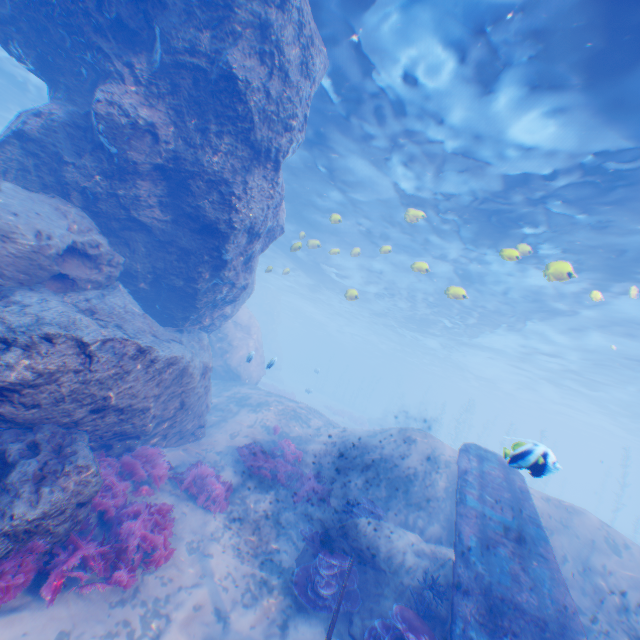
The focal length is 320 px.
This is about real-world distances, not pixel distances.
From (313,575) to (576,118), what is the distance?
515 inches

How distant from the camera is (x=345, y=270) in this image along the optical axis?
27.7 m

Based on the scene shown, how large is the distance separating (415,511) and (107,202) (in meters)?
12.5

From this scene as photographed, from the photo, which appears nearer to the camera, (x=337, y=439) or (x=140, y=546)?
(x=140, y=546)

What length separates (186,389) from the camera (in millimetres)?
8844

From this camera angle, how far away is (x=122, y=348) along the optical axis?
643 cm

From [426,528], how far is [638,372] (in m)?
24.1

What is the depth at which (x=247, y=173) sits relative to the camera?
8.77 metres

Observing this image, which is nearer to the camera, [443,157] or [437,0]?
[437,0]

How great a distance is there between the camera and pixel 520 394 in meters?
52.1

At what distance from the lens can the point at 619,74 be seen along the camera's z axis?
280 inches

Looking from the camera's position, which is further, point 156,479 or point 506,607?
point 156,479

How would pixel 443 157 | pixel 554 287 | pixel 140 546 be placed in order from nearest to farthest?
pixel 140 546, pixel 443 157, pixel 554 287

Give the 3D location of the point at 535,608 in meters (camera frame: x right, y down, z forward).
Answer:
(4.15, 5.56, 6.17)

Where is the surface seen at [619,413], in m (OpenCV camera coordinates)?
(34.86, 10.88, 37.25)

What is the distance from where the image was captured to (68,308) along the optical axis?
625 cm

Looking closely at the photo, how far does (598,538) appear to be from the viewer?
29.5 ft

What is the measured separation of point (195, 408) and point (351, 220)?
1329cm

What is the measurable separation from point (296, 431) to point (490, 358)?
103 feet

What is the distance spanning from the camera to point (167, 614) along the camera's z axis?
17.7ft

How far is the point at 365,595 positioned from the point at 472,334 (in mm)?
27491

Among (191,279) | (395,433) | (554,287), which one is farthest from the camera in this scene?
(554,287)

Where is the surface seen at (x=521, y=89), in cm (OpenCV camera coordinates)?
(517, -591, 820)
